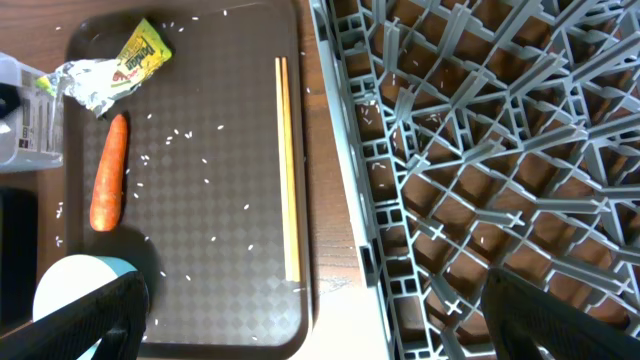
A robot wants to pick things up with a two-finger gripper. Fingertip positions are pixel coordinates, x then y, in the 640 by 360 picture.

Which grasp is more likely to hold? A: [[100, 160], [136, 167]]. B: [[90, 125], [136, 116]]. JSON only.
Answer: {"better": "A", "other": "off_balance"}

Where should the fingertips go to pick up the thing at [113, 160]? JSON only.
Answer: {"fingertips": [[90, 185], [142, 173]]}

